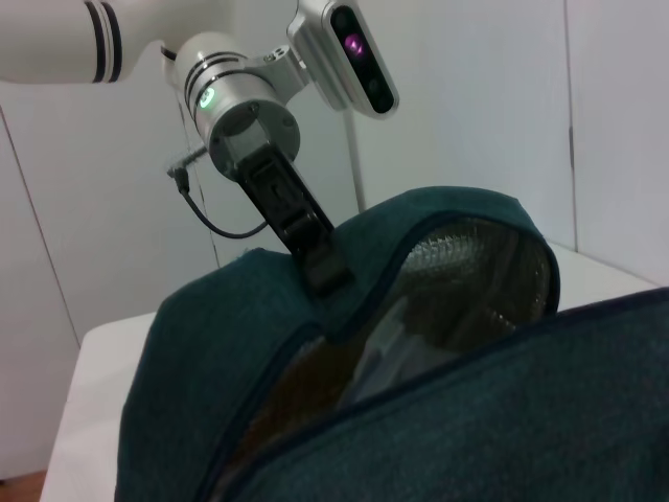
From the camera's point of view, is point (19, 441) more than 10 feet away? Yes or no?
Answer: no
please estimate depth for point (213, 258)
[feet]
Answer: 5.3
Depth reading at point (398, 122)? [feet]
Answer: 3.9
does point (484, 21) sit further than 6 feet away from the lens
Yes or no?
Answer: no
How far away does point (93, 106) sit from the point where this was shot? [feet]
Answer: 4.7
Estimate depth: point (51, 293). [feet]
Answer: 5.1
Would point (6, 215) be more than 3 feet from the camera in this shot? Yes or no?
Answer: yes
